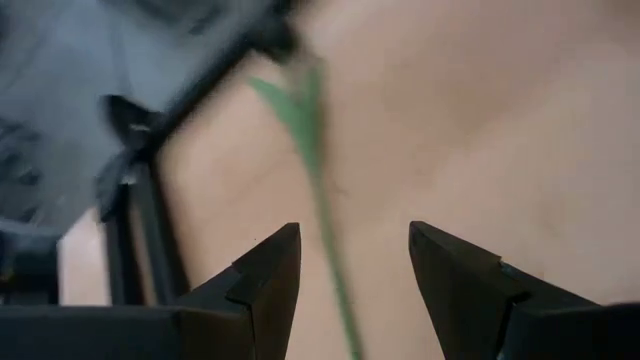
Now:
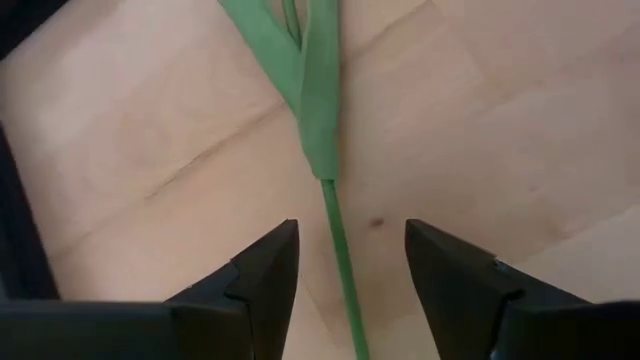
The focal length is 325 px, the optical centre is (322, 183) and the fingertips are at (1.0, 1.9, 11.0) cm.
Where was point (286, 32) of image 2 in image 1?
[295, 105]
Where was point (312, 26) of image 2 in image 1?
[303, 96]
